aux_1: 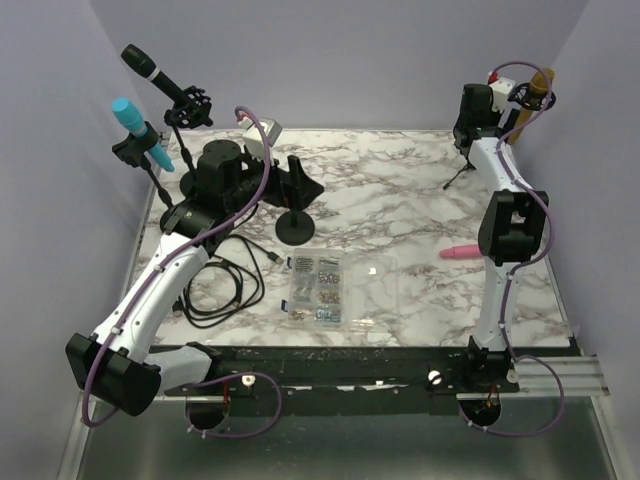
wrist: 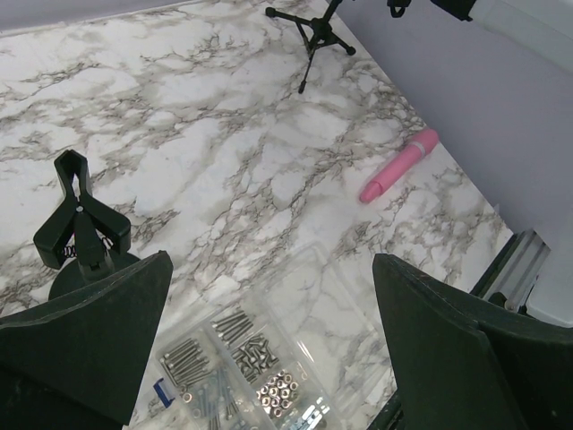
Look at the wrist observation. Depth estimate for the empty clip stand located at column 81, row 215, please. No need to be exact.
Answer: 21 centimeters
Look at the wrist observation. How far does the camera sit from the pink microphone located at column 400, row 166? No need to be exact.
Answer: 63 centimeters
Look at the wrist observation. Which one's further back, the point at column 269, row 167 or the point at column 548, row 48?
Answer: The point at column 269, row 167
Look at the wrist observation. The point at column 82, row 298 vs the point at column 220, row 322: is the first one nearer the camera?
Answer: Yes
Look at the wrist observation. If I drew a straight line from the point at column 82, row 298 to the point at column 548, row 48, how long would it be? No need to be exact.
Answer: 42 centimeters
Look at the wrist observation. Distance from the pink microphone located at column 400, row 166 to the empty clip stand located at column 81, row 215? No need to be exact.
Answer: 54 centimeters
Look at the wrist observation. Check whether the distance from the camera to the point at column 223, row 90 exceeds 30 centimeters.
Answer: Yes
